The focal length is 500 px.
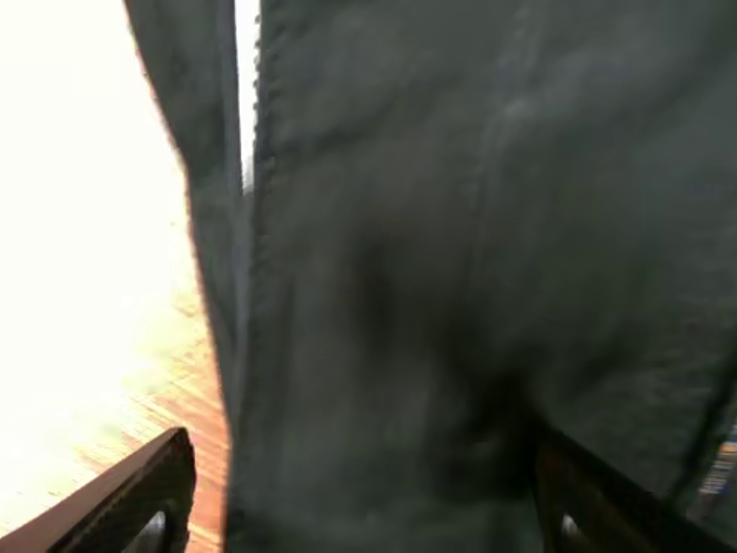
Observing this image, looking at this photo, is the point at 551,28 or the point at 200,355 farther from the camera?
the point at 200,355

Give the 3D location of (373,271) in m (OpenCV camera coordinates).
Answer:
(0.001, -0.001, 0.109)

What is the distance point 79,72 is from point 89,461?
0.092 m

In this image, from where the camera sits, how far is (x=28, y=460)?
0.124 metres

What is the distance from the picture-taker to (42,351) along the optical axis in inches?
4.60

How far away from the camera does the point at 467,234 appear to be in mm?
107

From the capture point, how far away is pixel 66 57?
0.101 metres

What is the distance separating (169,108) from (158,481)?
71mm

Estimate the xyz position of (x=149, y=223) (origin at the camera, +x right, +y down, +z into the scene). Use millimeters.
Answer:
(-48, -12, 110)

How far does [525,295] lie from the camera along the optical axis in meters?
0.111

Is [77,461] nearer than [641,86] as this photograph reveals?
No

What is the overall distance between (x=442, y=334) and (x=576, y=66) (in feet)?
0.201

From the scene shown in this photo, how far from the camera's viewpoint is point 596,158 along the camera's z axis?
0.339 feet

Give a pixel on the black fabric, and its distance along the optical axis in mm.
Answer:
[492, 263], 109 mm

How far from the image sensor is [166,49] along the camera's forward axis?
0.325 ft

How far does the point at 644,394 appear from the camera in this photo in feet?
0.382

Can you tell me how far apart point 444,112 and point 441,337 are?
0.159 feet
